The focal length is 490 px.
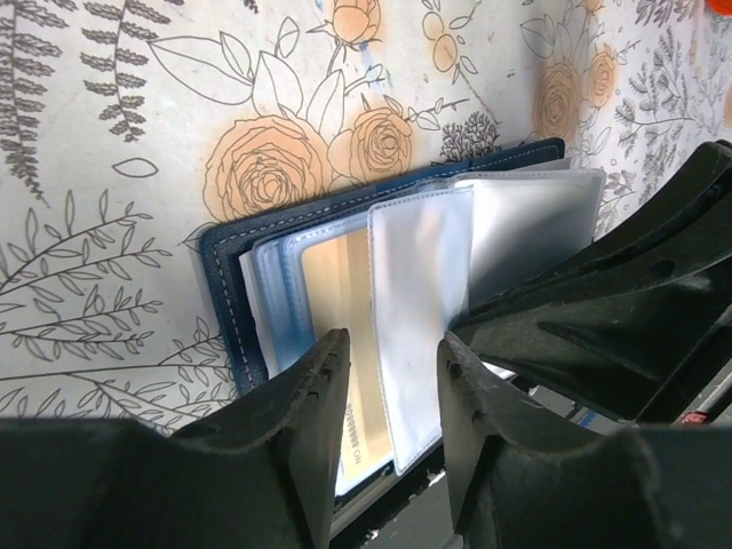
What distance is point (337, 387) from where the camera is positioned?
0.120 metres

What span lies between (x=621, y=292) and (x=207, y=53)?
0.145 m

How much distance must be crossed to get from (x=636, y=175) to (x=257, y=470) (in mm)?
302

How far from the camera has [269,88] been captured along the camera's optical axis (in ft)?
0.436

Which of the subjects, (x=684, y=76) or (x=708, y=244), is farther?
(x=684, y=76)

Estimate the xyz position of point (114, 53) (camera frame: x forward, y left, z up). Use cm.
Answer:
(11.0, 5.4, 4.8)

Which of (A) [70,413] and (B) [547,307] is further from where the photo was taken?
(B) [547,307]

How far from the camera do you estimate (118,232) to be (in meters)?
0.118

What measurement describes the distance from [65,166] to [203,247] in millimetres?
35

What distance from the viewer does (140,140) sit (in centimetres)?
11.6

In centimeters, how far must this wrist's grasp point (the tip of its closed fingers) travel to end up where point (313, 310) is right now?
2.5

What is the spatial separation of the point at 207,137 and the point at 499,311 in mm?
117

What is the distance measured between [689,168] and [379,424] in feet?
0.481

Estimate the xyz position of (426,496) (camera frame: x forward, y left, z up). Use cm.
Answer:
(21.9, -2.7, -10.0)

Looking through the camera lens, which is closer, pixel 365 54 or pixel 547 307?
pixel 365 54

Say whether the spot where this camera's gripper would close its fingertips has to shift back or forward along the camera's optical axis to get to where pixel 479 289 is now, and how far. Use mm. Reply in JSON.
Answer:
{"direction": "forward", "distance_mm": 43}

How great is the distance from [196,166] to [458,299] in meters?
0.103

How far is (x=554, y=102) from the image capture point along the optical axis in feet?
0.708

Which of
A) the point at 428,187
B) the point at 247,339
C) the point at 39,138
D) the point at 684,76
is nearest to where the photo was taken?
the point at 39,138

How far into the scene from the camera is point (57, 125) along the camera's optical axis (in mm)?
106

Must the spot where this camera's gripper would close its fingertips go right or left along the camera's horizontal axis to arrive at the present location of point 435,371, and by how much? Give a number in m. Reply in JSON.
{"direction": "right", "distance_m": 0.019}

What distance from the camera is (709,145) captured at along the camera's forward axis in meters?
0.169

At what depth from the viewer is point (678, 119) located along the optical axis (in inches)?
12.13

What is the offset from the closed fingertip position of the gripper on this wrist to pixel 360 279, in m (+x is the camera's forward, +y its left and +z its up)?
(0.008, 0.009, 0.019)

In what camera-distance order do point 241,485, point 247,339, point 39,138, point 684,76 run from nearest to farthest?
1. point 241,485
2. point 39,138
3. point 247,339
4. point 684,76

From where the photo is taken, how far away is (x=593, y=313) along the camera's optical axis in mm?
176

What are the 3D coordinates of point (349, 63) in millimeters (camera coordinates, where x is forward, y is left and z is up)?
(146, 5, 62)
